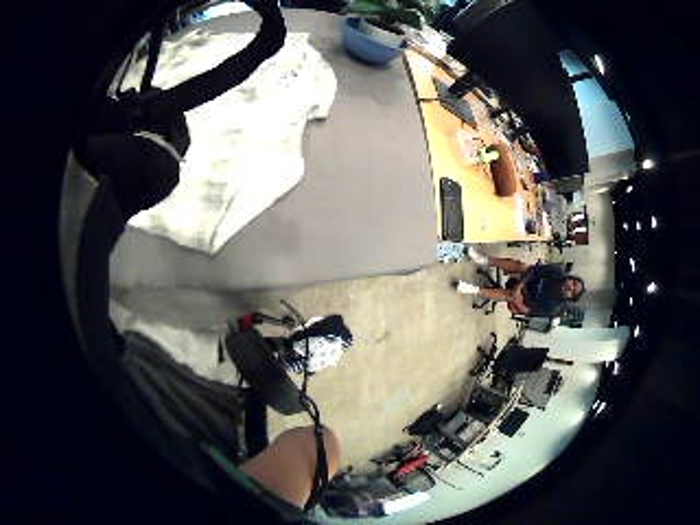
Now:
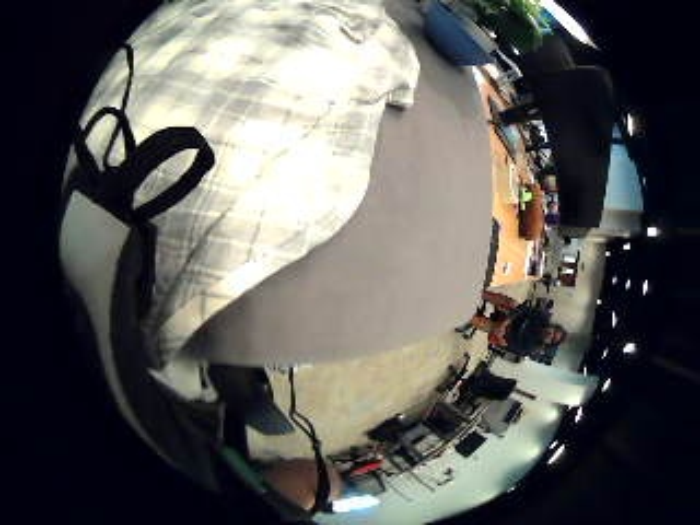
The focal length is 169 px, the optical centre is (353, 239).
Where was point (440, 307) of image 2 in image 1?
[389, 245]
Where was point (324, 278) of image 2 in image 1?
[290, 221]
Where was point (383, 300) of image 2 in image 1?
[332, 235]
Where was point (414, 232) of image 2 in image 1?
[345, 192]
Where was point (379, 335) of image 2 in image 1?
[335, 261]
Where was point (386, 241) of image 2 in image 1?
[324, 199]
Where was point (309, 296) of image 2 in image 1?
[283, 232]
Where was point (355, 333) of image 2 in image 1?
[316, 257]
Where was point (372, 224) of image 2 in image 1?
[313, 190]
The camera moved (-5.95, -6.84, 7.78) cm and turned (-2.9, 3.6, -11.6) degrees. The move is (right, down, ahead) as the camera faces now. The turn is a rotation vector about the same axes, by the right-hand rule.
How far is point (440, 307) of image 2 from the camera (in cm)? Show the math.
Match in image 1: (389, 245)
Lens distortion: too large to triangulate
Estimated depth ~ 16.1 cm
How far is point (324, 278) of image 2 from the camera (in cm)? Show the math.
Match in image 1: (290, 221)
Lens distortion: small
Without the rotation = (290, 221) rotated by (2.9, -3.6, 11.6) degrees = (283, 198)
Shift in y = 198 - 278 = -80 px
Pixels from centre = 198 - 239 = -41 px
Depth = (focal length * move down - pixels from centre * move ahead) / shift = (169 * (-6.84) - (-41) * 7.78) / (-80) = (-1155.96 - (-318.98)) / (-80) = -836.98 / (-80) = 10.5 cm
